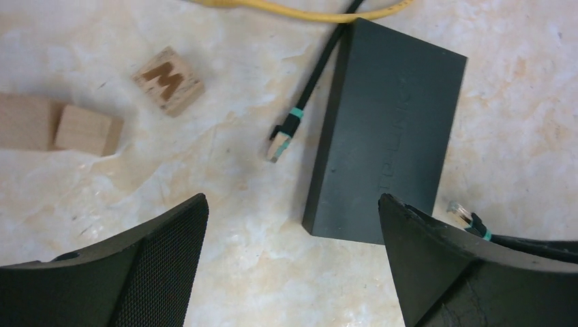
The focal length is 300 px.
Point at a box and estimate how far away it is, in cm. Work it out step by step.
Location: (388, 129)
Endpoints: (360, 241), (407, 35)
Apparent size = √((407 - 360)² + (241 - 35)²) = 211 px
True size ≈ 15.7 cm
Depth = focal length · true size / apparent size = 300 · 15.7 / 211 = 22.3 cm
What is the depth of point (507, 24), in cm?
26.8
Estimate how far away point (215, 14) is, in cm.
20.5
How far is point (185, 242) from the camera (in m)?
0.117
